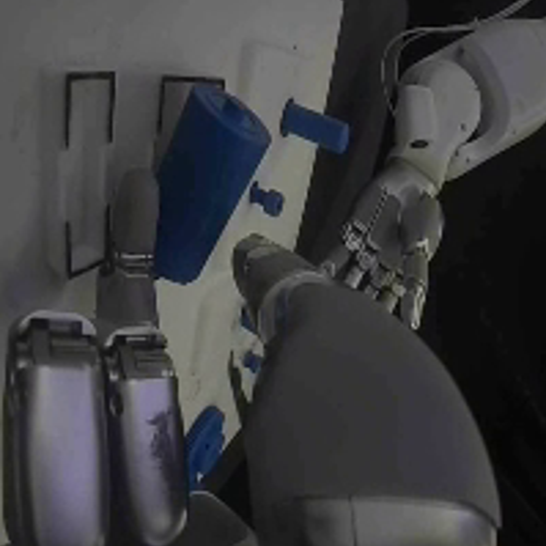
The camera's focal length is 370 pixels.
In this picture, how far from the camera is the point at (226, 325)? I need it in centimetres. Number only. 26.9
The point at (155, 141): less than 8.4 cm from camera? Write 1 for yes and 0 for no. 0
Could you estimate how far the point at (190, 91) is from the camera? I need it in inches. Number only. 4.9
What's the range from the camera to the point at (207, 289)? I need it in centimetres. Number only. 22.5
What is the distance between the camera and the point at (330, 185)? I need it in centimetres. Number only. 41.6
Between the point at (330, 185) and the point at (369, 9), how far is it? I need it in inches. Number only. 6.6
